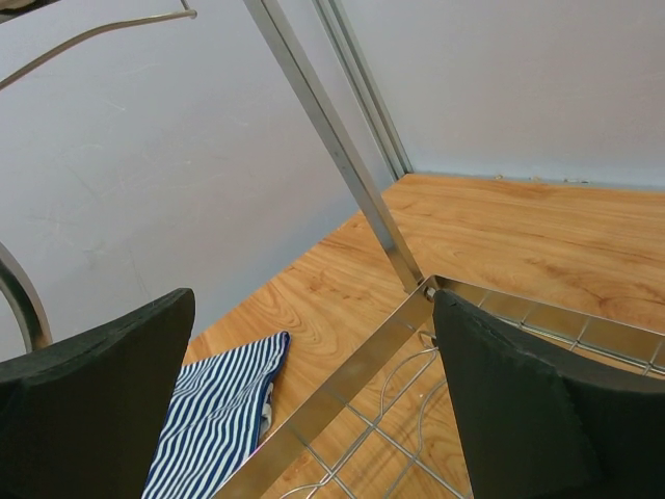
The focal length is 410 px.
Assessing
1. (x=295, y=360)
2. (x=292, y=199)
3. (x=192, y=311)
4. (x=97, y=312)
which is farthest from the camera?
(x=292, y=199)

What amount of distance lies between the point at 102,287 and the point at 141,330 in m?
0.561

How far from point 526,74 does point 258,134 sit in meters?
0.393

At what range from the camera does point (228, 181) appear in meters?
0.646

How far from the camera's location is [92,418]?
0.087 m

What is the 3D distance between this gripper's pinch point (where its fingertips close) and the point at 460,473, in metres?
0.202

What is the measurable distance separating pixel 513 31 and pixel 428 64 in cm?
14.5

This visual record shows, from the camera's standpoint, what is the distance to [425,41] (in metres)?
0.552

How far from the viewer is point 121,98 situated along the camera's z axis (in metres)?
0.555

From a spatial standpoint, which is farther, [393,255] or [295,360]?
[295,360]

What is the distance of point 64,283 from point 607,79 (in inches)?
27.90

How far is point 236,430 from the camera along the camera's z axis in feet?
1.253

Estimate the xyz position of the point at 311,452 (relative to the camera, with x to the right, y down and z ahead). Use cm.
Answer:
(-1.5, 17.3, 33.7)

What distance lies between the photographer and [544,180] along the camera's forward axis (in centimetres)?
53.4

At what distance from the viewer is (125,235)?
59.2 cm

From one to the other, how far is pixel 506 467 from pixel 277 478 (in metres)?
0.294

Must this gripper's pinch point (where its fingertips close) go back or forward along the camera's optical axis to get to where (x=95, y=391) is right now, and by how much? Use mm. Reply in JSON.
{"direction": "back", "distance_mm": 62}

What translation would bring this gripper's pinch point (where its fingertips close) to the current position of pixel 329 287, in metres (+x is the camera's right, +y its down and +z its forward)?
(0.007, 0.035, 0.391)

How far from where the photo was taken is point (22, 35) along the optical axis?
0.493 m

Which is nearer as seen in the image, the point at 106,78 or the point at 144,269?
the point at 106,78

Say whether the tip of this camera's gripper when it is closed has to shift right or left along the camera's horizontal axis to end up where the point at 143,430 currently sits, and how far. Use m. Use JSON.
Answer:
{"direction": "left", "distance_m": 0.045}

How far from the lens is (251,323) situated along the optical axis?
56.1 cm

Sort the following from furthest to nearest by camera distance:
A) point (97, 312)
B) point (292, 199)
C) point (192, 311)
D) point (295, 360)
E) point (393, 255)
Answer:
point (292, 199) > point (97, 312) > point (295, 360) > point (393, 255) > point (192, 311)

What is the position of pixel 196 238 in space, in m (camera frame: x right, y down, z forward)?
(-0.210, -0.013, 0.641)

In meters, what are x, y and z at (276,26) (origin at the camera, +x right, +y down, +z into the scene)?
(-0.031, -0.131, 0.239)

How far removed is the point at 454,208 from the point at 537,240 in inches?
5.81

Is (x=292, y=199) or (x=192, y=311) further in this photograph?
(x=292, y=199)
